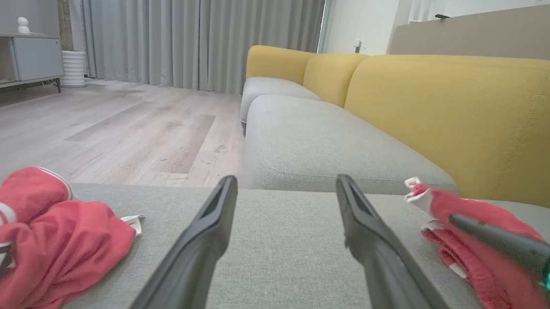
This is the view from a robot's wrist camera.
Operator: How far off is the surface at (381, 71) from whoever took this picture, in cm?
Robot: 124 centimetres, roughly.
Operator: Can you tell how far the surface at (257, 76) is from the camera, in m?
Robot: It's about 2.77 metres away.
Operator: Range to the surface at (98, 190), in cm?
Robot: Roughly 35 centimetres from the viewpoint.
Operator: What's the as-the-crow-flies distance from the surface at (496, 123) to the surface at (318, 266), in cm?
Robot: It comes to 68 centimetres.
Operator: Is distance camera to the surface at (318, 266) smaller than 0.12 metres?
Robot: no
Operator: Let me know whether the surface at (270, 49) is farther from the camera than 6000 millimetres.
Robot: no
